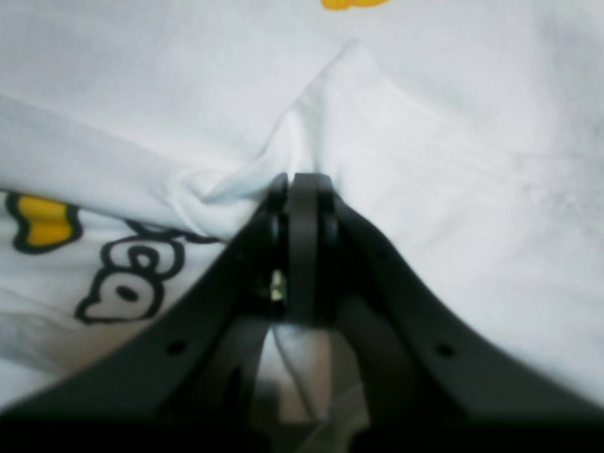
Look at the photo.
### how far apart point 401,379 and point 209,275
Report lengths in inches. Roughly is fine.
2 in

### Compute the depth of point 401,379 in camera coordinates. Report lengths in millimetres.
63 mm

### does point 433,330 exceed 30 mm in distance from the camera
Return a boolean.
true

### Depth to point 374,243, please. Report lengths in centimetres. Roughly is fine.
8 cm

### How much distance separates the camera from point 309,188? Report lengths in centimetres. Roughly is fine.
10 cm

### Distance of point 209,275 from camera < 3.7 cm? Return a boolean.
false

